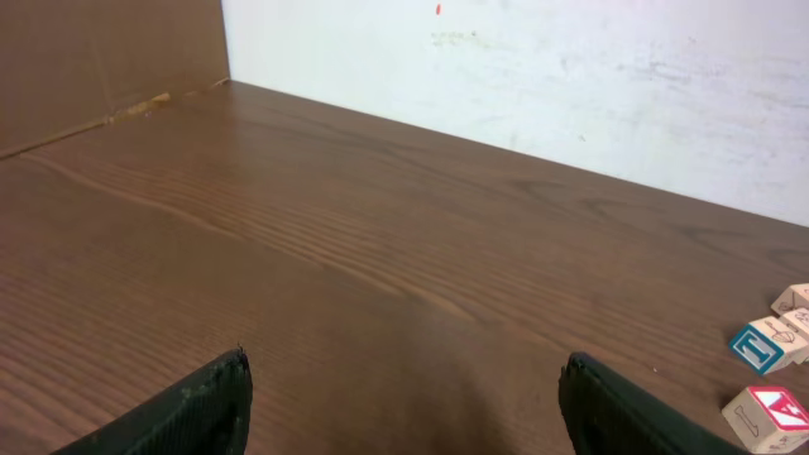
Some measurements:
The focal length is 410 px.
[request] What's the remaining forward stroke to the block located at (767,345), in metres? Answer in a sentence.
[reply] The gripper's remaining advance to be level with the block located at (767,345) is 0.169 metres.
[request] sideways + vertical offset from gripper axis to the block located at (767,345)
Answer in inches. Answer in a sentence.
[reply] The alignment correction needed for the block located at (767,345) in the gripper's own frame is 10.8 inches to the right and 5.7 inches down.
